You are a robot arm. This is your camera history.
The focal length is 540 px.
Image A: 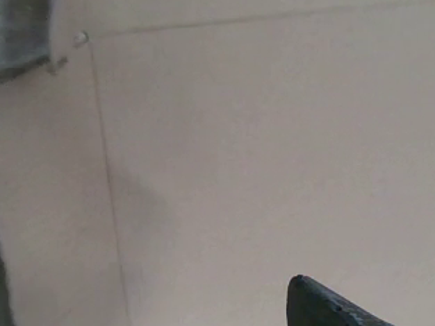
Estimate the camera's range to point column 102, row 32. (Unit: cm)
18.4 cm
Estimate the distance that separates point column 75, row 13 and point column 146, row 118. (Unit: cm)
4.9 cm
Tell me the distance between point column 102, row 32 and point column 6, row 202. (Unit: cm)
6.6 cm
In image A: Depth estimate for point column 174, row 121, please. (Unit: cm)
21.7 cm
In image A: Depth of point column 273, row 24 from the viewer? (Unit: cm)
25.0 cm
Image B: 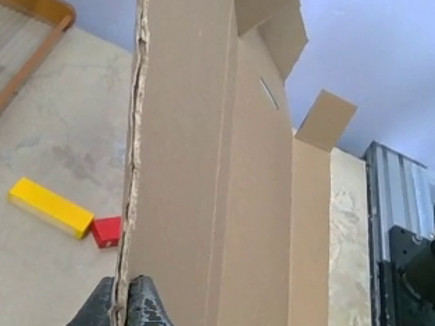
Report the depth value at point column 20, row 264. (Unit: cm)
48.7 cm
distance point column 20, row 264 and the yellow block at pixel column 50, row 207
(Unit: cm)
7.1 cm
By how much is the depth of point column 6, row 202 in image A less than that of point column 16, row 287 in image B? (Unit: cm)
29.9 cm
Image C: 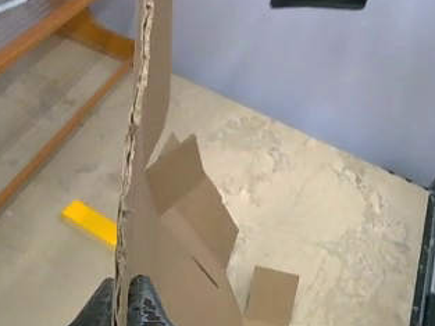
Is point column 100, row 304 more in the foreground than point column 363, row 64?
Yes
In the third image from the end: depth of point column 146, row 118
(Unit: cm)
20.6 cm
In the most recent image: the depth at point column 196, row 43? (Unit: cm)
92.5 cm
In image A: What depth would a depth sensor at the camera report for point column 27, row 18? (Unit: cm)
16.4 cm
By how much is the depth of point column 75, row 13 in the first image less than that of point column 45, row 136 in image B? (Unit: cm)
45.3 cm
